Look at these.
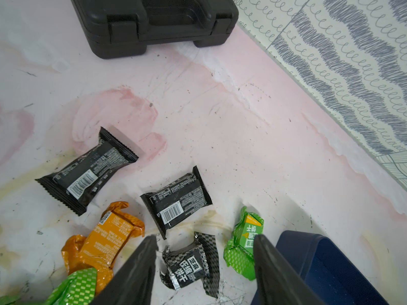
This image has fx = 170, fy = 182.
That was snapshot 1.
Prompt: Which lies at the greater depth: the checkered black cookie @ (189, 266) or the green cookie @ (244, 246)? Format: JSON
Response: {"value": "green cookie"}

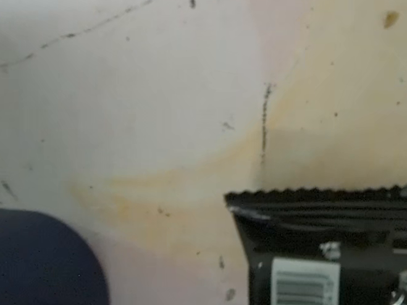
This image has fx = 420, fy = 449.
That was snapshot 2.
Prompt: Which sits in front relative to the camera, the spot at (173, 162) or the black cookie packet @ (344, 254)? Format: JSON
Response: {"value": "black cookie packet @ (344, 254)"}

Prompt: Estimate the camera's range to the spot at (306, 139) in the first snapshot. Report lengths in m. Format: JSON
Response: {"value_m": 0.357}

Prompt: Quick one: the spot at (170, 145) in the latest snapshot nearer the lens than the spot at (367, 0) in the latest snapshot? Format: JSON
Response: {"value": false}

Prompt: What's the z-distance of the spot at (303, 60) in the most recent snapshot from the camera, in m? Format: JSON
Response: {"value_m": 0.097}

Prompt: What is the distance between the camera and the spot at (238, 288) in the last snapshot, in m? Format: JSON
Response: {"value_m": 0.112}

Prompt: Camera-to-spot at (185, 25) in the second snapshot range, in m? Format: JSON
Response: {"value_m": 0.107}

